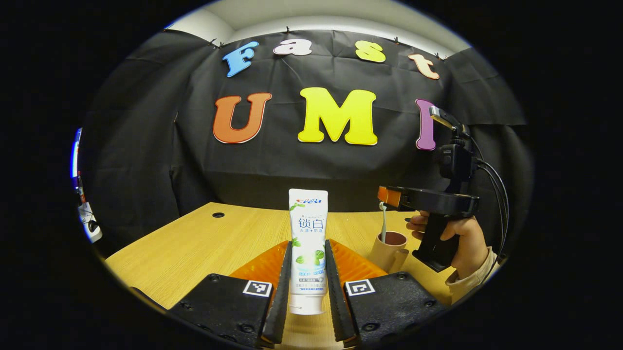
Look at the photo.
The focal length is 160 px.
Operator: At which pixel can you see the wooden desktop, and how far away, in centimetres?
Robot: <204, 243>, 32 centimeters
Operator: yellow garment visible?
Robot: No
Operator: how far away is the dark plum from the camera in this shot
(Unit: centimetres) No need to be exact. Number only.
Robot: Not in the image
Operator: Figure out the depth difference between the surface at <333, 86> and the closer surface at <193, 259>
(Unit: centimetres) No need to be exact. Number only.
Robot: 34
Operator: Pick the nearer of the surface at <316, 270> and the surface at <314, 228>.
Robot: surface at <316, 270>
